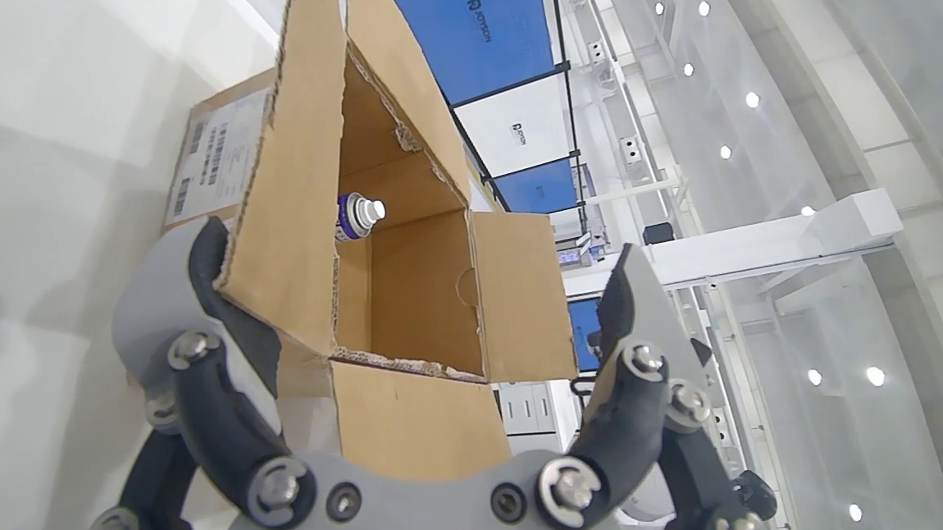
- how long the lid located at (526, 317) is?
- 8.7 inches
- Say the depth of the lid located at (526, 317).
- 19.7 inches
